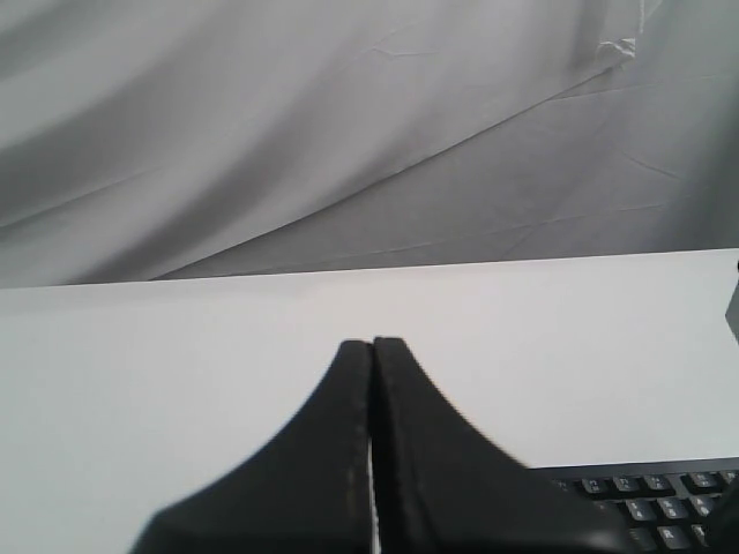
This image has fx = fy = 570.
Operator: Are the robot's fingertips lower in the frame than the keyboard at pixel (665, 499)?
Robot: No.
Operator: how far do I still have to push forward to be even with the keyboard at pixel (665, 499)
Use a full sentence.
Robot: To be level with the keyboard at pixel (665, 499), the gripper must still advance 0.076 m.
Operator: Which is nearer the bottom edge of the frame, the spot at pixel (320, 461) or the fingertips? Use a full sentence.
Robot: The spot at pixel (320, 461) is closer to the bottom edge than the fingertips.
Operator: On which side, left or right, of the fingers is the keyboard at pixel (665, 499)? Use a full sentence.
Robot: With the gripper as reference, the keyboard at pixel (665, 499) sits to the right.
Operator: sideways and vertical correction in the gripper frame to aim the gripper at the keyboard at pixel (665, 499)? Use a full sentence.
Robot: In the end effector's frame, pointing the fingers straight at the keyboard at pixel (665, 499) calls for a shift of 0.115 m right and 0.098 m down.
